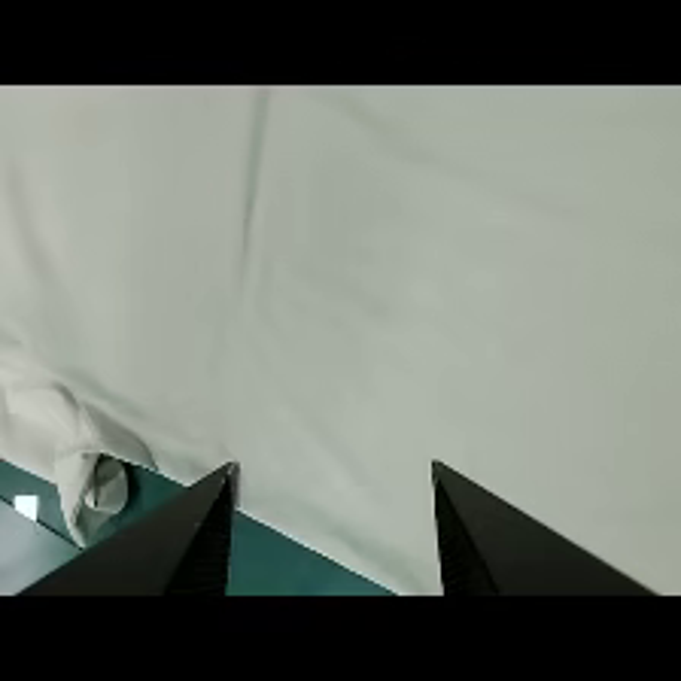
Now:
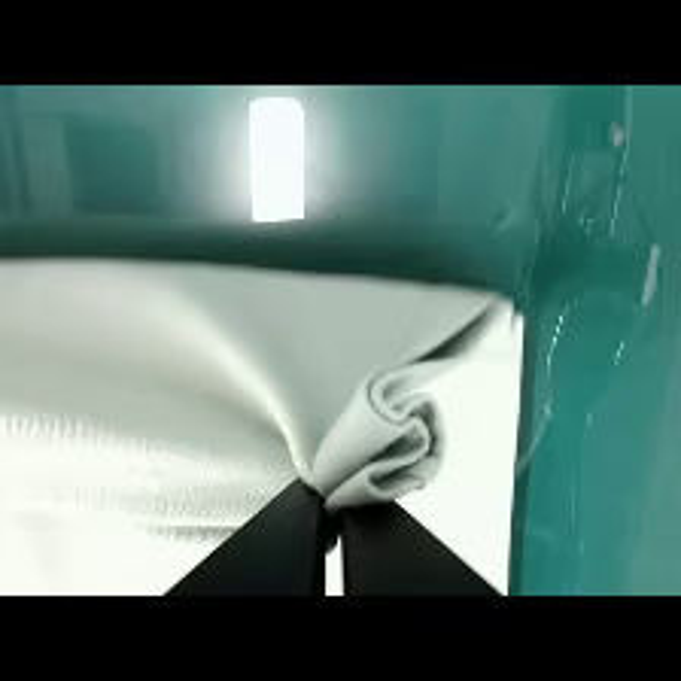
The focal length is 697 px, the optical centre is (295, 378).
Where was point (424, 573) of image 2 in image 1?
on the gripper
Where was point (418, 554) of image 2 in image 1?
on the gripper
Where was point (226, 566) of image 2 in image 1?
on the gripper
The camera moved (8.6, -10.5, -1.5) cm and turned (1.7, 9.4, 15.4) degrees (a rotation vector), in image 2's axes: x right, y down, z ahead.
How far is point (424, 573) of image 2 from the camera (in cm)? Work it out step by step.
Match in image 1: it moves with the camera, so can't triangulate
Depth by eye ≈ 11.2 cm
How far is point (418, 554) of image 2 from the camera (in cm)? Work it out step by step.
Match in image 1: it moves with the camera, so can't triangulate
Depth by eye ≈ 11.8 cm
